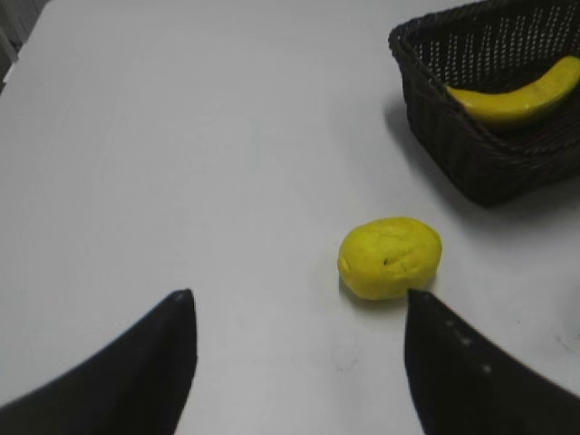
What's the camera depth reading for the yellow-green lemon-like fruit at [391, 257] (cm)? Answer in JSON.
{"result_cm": 32}

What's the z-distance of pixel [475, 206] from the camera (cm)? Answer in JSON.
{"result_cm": 42}

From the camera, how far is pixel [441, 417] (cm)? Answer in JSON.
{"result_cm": 9}

